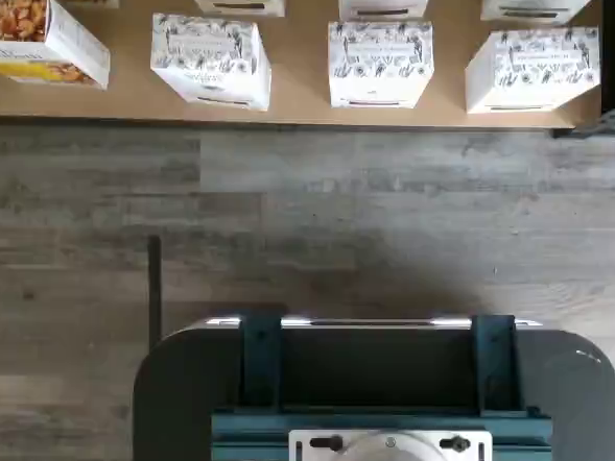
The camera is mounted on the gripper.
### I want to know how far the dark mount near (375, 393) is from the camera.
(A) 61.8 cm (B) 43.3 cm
(A) 61.8 cm

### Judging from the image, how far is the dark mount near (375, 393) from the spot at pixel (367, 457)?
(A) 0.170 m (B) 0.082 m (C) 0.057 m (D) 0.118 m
(B) 0.082 m

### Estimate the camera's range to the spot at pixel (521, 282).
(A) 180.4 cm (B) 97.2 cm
(B) 97.2 cm

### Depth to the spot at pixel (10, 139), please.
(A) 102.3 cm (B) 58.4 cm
(A) 102.3 cm

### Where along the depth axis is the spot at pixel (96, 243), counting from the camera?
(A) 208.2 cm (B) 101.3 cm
(B) 101.3 cm

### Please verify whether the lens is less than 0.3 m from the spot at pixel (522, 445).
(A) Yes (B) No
(B) No

